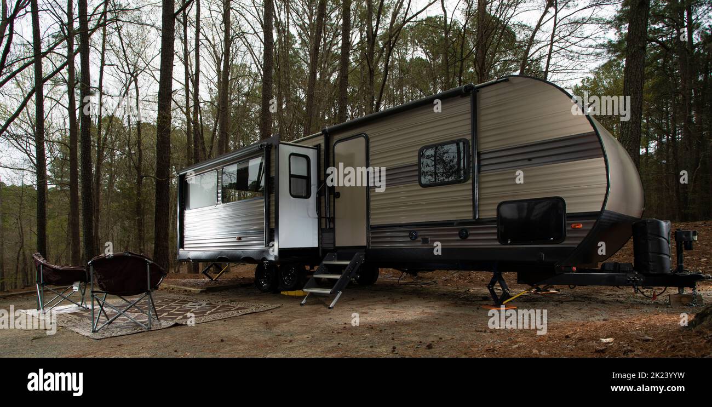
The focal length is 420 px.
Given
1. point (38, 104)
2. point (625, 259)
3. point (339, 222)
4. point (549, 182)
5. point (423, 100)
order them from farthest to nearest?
point (38, 104) > point (625, 259) > point (339, 222) > point (423, 100) > point (549, 182)

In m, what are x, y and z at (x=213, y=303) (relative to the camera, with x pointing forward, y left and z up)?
(7.04, 2.39, -1.69)

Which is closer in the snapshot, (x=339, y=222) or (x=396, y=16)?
(x=339, y=222)

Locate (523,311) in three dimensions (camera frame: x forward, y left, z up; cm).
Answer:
(520, -209, -134)

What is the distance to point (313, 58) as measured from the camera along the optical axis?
49.0 feet

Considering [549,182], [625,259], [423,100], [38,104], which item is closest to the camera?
[549,182]

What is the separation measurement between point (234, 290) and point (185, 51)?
13559mm

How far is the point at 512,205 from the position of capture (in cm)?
513

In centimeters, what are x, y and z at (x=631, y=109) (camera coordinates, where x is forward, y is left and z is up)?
(867, -571, 194)

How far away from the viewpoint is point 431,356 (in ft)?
11.3

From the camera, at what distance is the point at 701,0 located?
1708 cm

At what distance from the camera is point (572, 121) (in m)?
4.75

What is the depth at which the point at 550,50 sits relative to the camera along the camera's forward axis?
14906 mm

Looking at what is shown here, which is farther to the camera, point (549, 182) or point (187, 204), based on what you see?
point (187, 204)

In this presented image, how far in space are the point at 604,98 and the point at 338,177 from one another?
4.47 metres

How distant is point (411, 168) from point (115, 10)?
25.1 ft

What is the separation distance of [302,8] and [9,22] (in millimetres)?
11768

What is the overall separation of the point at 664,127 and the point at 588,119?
2529 cm

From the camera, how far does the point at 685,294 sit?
540cm

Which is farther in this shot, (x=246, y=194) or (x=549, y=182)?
(x=246, y=194)

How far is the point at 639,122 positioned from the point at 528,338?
6.99 m

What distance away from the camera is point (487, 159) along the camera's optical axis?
544cm

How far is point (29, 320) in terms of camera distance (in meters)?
5.90
